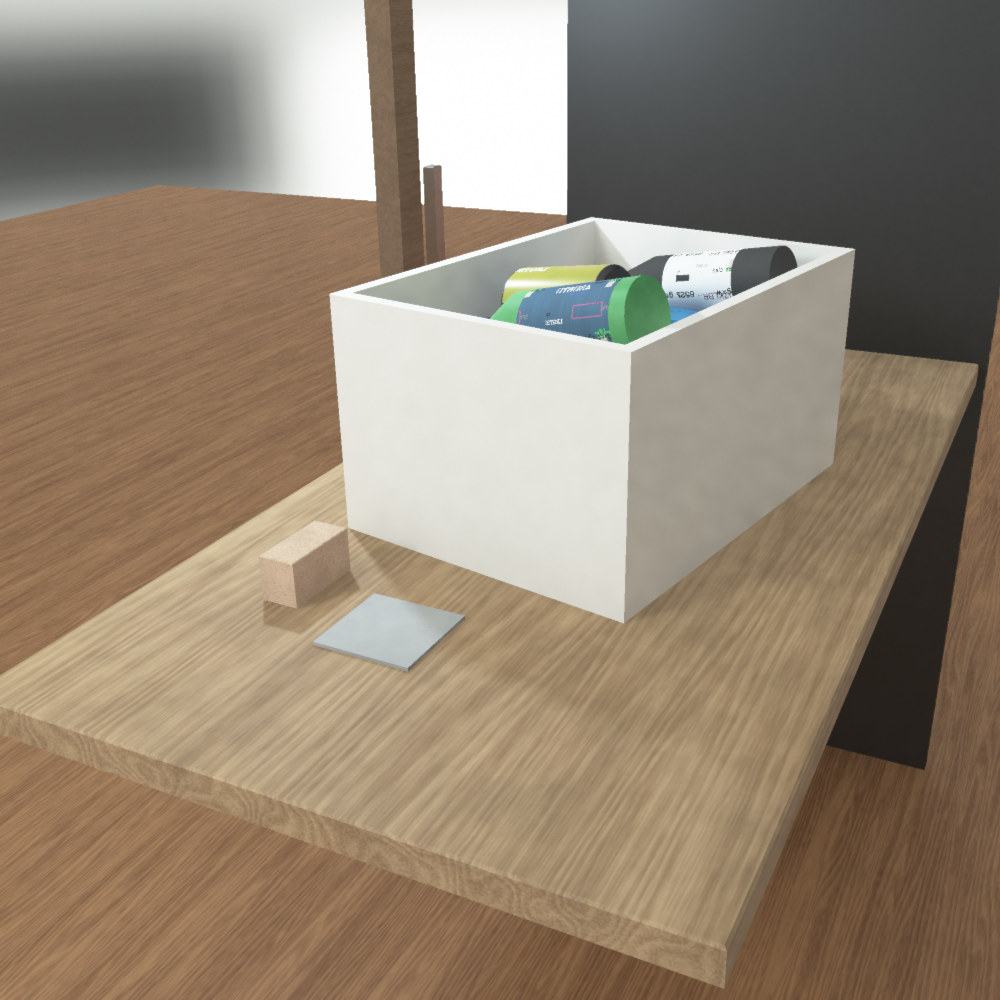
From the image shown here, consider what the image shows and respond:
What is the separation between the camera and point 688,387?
35.95 inches

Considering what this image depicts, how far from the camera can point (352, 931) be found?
1.476m

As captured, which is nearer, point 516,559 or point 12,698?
point 12,698

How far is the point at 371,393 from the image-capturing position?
3.313 feet

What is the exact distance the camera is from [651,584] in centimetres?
94.3

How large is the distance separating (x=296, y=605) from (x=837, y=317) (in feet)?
1.894

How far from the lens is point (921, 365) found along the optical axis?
149.6cm

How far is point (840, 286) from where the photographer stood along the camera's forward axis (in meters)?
1.110

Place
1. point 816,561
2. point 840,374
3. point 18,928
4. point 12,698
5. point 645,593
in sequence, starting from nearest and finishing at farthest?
1. point 12,698
2. point 645,593
3. point 816,561
4. point 840,374
5. point 18,928

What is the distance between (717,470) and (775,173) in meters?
0.685

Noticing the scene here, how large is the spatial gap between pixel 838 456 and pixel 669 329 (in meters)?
0.419

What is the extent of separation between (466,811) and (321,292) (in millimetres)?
3921

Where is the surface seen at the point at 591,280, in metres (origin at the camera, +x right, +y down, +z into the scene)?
(0.080, -0.193, 1.036)

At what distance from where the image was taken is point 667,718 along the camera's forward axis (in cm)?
80.3

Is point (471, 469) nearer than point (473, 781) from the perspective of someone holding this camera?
No

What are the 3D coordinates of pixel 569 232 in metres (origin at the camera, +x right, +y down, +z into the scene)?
(0.073, -0.281, 1.238)

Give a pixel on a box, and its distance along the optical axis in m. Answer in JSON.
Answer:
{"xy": [304, 564], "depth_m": 0.949}

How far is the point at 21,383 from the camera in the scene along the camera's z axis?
3.520m
